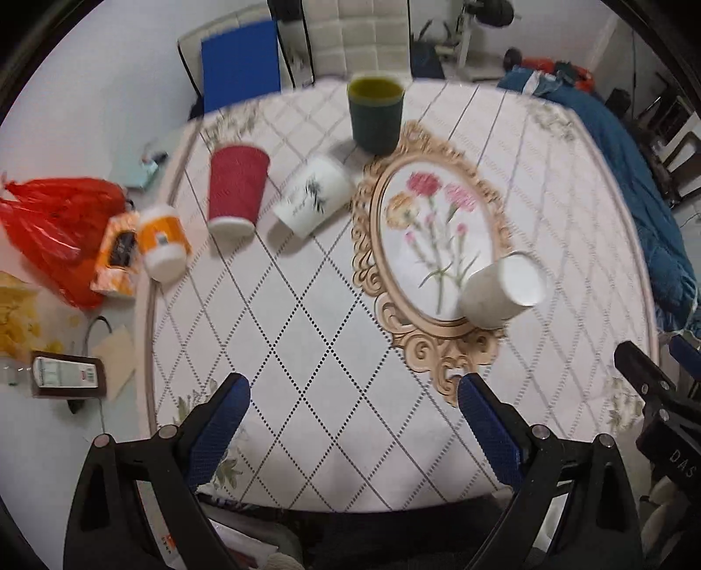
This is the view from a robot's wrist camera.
Query: Seen from the camera, which is farther off, the spot at (267, 171) or the spot at (238, 183)?
Result: the spot at (267, 171)
Query: How far does the camera sit from the spot at (302, 398)?
Result: about 285 mm
Query: From the camera, how far is the spot at (448, 474)?
Result: about 249 mm
Query: What distance separates the spot at (272, 77) from the camera?
Result: about 675 mm
Query: How far is the spot at (268, 378) away from the spot at (302, 398)?
Result: about 47 mm
Query: Distance between the spot at (267, 171) and the spot at (448, 474) please
Result: about 474 mm
Query: Distance between the spot at (348, 286) and the spot at (272, 77) please
Result: about 881 mm
Query: Depth estimate for the spot at (348, 286), please.
Result: about 310 mm
